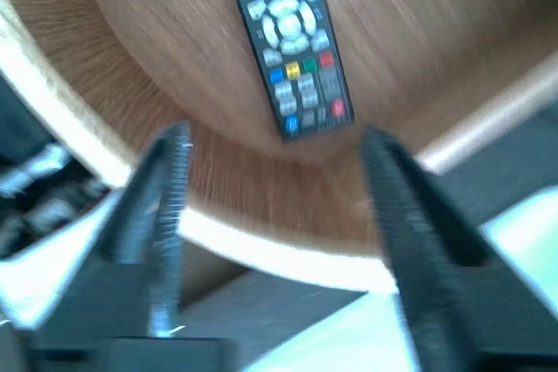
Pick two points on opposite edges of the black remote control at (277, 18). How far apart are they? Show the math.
Physical size ~ 4.9 cm
Opposite edges: (246, 29), (325, 4)
Apparent size = sqrt((325 - 246)**2 + (29 - 4)**2) = 83 px
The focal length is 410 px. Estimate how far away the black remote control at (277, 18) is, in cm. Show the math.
Distance from the camera = focal length * physical size / apparent size = 410 * 4.9 / 83 = 24.2 cm
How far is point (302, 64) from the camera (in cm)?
25.4
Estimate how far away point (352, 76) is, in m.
0.26
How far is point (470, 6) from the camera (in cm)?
24.7
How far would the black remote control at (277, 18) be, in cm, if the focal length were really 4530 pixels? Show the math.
Distance from the camera = focal length * physical size / apparent size = 4530 * 4.9 / 83 = 267.4 cm
